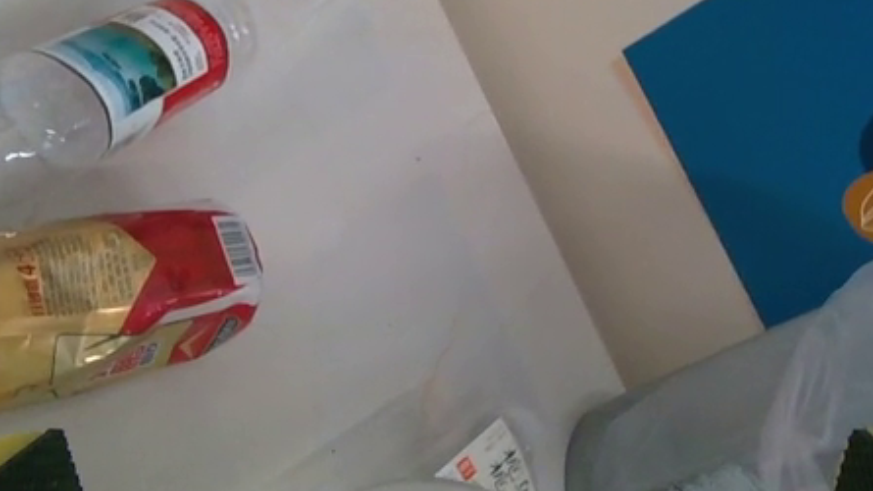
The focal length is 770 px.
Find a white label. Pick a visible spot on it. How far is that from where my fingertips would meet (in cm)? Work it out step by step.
Where the fingertips would meet: pixel (451, 468), depth: about 9.4 cm
White label: pixel (144, 54), depth: about 36.3 cm
Forward = object depth - fingertip depth = 36.3 - 9.4 = 26.9 cm
Right of the fingertips: about -14.1 cm
Down from the fingertips: about -9.5 cm
Distance = sqrt(forward^2 + right^2 + down^2) = sqrt(26.9^2 + (-14.1)^2 + (-9.5)^2) = 31.8 cm
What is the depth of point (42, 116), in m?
0.321
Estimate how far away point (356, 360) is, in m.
0.469
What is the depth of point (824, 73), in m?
0.637
